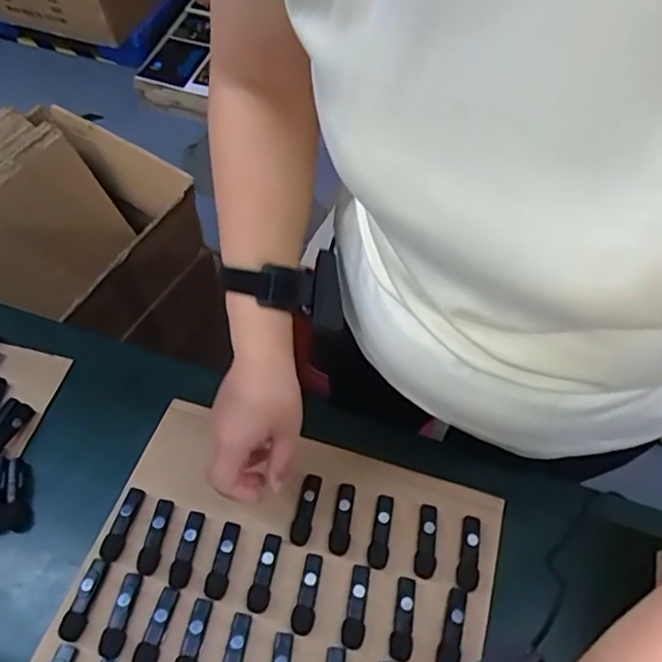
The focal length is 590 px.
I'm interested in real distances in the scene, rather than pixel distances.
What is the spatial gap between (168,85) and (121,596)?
1.602m

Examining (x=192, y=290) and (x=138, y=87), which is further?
(x=138, y=87)

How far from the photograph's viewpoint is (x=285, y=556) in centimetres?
52.6

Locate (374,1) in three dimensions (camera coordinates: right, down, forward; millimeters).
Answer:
(18, -136, 244)

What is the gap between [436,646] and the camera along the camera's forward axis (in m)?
0.490

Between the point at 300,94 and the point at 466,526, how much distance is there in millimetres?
401

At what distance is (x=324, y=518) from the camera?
0.549m

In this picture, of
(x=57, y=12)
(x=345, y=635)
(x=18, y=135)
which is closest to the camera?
(x=345, y=635)

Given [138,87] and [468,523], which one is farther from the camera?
[138,87]

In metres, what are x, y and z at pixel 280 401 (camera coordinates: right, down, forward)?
(-0.041, 0.057, 0.478)

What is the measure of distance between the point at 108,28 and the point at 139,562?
166.6 centimetres

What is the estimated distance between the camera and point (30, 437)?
0.593 meters

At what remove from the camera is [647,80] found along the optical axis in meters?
0.196

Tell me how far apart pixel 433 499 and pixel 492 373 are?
20.0cm

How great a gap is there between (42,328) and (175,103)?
1338mm

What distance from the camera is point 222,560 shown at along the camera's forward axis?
519 mm

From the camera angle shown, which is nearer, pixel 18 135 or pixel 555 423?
pixel 555 423

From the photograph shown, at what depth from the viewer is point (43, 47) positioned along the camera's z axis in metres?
1.916

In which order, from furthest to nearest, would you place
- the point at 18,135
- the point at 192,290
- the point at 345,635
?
the point at 192,290
the point at 18,135
the point at 345,635

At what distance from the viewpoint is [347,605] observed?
503 mm

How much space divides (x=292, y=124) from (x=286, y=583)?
37.9cm

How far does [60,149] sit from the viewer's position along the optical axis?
0.925 m

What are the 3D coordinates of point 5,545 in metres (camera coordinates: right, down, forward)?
(-0.297, 0.195, 0.538)
